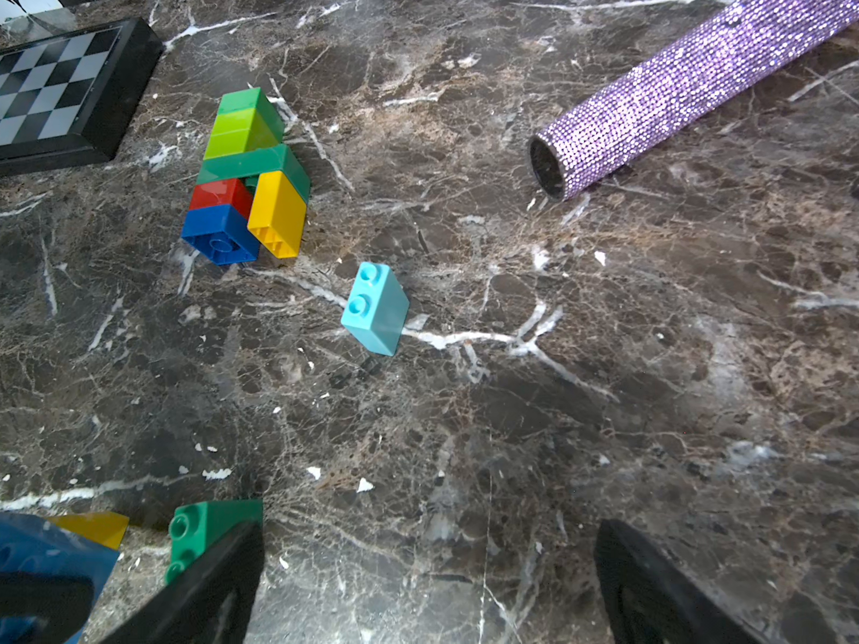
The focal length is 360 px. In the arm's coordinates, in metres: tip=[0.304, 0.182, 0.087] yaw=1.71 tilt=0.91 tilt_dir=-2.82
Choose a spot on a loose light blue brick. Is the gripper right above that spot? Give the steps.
Loose light blue brick: at (374, 309)
Where the gripper would land: (464, 524)
Offset right in the picture ≈ -0.033 m
Offset up in the picture ≈ 0.083 m
Picture right, in the arm's axes = (cos(yaw), sin(yaw)) = (cos(1.71), sin(1.71)) = (-0.139, 0.990)
Picture up, in the arm's axes = (-sin(yaw), cos(yaw)) = (-0.990, -0.139)
Move = offset right · picture right + offset up · picture up = -0.033 · (-0.139, 0.990) + 0.083 · (-0.990, -0.139) = (-0.078, -0.044) m
Goal = tip + move = (0.304, 0.182) + (-0.078, -0.044) = (0.226, 0.138) m
Length of the move = √((-0.078)² + (-0.044)²) = 0.090 m
Lined up (within 0.02 m)? 0.090 ≥ 0.02, so no
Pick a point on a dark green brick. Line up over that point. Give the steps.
Dark green brick: at (194, 529)
Where the gripper would land: (464, 524)
Offset right in the picture ≈ -0.105 m
Offset up in the picture ≈ -0.002 m
Picture right, in the arm's axes = (cos(yaw), sin(yaw)) = (cos(1.71), sin(1.71)) = (-0.139, 0.990)
Picture up, in the arm's axes = (-sin(yaw), cos(yaw)) = (-0.990, -0.139)
Move = offset right · picture right + offset up · picture up = -0.105 · (-0.139, 0.990) + (-0.002) · (-0.990, -0.139) = (0.017, -0.104) m
Goal = tip + move = (0.304, 0.182) + (0.017, -0.104) = (0.321, 0.078) m
Length of the move = √(0.017² + (-0.104)²) = 0.105 m
Lined up to begin with (within 0.02 m)? 0.105 ≥ 0.02, so no
